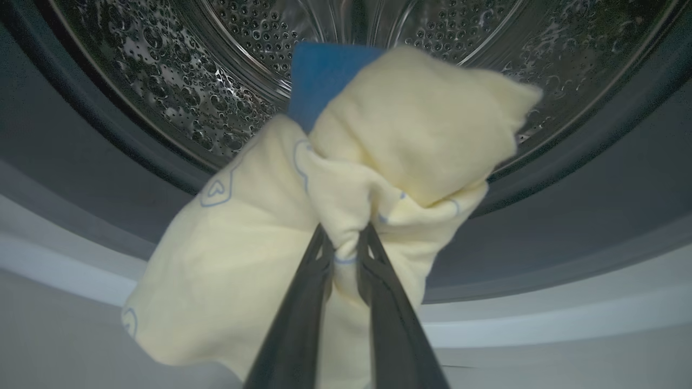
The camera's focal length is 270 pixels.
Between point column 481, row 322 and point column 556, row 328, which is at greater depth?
The farther one is point column 481, row 322.
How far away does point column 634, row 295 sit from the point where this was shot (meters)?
Somewhere near 0.160 metres.
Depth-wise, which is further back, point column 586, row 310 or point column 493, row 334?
That's point column 493, row 334.
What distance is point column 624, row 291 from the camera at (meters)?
I'd say 0.161 metres.
